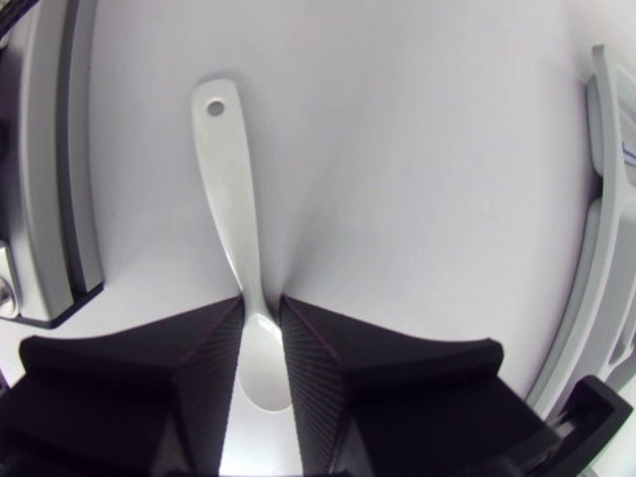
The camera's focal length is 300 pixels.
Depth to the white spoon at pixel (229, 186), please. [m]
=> About 0.100 metres
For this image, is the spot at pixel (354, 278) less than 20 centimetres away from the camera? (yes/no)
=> Yes
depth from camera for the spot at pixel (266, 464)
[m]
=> About 0.142 metres
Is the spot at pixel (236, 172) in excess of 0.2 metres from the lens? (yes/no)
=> No
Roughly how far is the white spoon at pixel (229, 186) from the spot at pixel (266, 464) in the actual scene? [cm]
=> About 16.0 centimetres
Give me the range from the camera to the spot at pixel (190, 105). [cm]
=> About 9.2 centimetres
